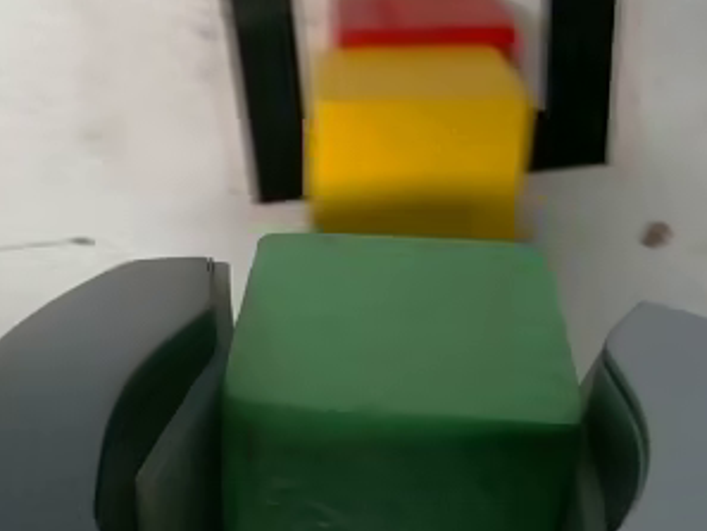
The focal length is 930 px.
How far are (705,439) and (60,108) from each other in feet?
0.70

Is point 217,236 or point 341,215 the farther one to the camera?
point 217,236

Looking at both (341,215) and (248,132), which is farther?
(248,132)

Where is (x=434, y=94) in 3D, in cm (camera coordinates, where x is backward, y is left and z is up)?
(-18.1, -1.4, 3.1)

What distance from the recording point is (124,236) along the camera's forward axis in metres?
0.28

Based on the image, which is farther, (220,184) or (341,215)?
(220,184)

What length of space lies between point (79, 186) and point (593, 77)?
0.467ft

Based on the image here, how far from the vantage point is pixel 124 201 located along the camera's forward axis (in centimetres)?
27.0

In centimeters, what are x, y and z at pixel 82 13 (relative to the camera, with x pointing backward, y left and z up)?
(-24.6, 7.2, 6.6)

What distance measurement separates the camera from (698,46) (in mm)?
258

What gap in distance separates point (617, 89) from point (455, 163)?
0.10m

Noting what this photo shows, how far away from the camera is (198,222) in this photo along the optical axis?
0.898 ft

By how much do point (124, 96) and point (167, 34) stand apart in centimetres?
2.1

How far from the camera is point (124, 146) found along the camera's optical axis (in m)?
0.26

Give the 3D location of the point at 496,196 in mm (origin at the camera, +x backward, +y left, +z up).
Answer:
(-187, -26, 13)

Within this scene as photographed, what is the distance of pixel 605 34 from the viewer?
0.26 m

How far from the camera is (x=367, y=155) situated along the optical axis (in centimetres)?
18.2

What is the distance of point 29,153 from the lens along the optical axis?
0.26 metres

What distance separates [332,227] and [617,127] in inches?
4.38

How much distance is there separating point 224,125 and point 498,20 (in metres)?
0.08

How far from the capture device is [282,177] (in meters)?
0.27
